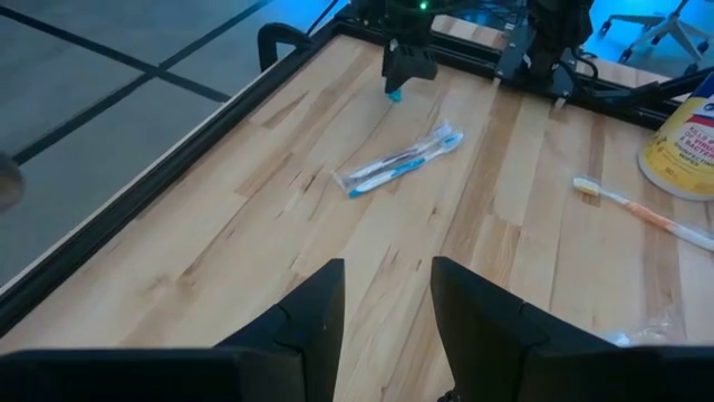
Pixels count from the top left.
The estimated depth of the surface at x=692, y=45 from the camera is 239.3 cm.
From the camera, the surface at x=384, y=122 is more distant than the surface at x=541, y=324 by 47.3 cm.
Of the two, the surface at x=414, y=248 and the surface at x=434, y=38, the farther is the surface at x=434, y=38.
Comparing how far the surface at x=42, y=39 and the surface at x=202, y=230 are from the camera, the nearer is the surface at x=202, y=230.
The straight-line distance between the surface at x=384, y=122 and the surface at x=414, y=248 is 21.8 cm.
